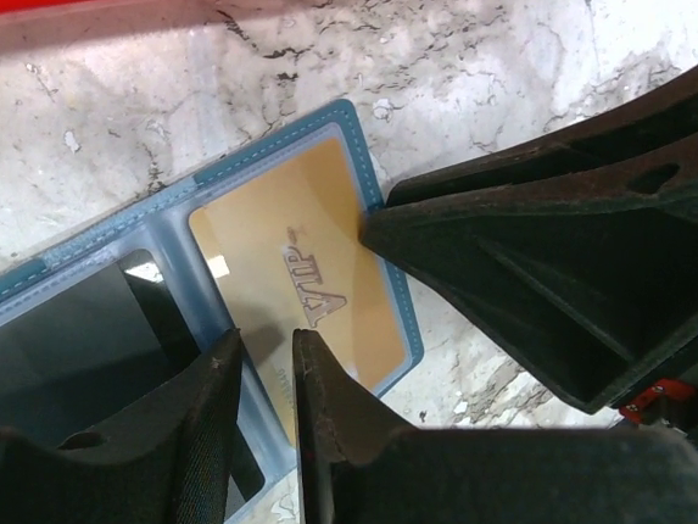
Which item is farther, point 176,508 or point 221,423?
point 221,423

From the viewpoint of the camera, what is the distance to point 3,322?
110 millimetres

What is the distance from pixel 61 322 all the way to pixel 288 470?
93mm

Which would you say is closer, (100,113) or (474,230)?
(100,113)

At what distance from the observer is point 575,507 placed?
1.27 inches

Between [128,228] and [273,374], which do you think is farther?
[273,374]

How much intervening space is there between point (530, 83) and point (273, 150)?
0.130 metres

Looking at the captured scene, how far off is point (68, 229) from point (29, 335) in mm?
26

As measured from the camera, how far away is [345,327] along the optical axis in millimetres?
179

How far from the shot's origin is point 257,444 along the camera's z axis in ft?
0.535

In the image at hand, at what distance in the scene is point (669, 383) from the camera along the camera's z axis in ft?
0.432

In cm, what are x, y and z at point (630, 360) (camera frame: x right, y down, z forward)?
(6.6, 2.3, 13.1)

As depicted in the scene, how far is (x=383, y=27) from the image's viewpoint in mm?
172

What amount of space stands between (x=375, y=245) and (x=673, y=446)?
5.15 inches

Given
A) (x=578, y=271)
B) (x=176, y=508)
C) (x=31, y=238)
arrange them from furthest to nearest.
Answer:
(x=578, y=271)
(x=31, y=238)
(x=176, y=508)

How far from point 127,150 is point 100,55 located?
0.022 meters

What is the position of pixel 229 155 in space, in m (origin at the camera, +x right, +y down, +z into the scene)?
(-0.033, -0.029, 0.143)

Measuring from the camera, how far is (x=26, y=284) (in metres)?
0.113

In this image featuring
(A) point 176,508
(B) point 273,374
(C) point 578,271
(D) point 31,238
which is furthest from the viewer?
(B) point 273,374

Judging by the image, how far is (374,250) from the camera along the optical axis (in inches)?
6.56

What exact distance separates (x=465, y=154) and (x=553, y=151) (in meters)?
0.067

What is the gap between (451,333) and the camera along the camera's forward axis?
223mm

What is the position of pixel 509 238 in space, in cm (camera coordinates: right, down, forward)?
(4.1, -0.6, 14.1)
